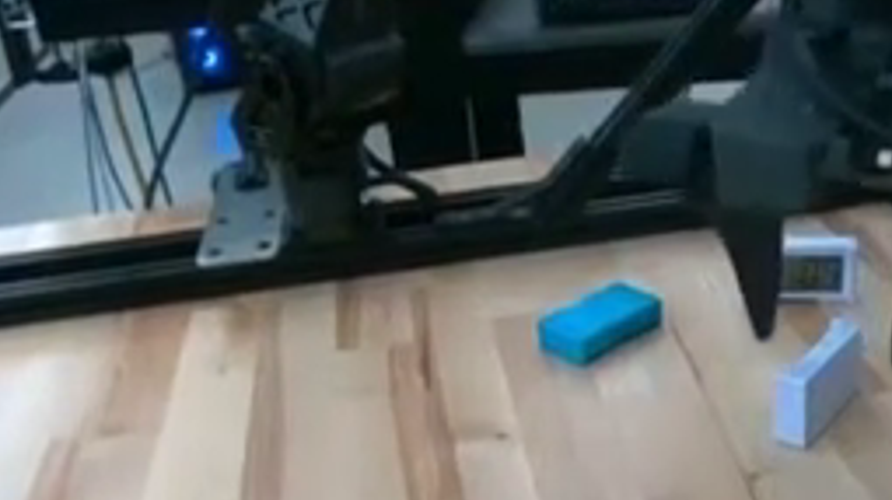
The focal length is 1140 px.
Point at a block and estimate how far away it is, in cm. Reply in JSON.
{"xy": [589, 326], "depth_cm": 58.8}
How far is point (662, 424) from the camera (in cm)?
52.9
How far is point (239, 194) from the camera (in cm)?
77.4
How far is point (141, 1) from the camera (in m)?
1.001
